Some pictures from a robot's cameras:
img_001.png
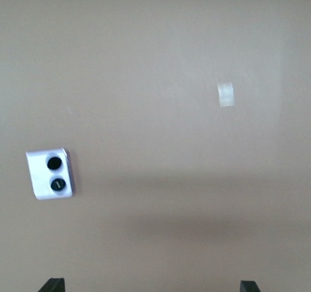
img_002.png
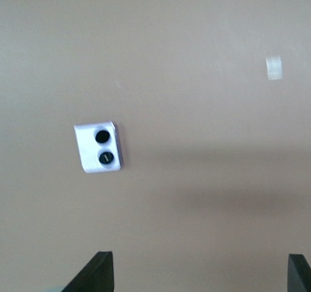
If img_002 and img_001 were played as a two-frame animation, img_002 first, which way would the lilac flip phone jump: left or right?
Left.
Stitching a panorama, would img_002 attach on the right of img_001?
No.
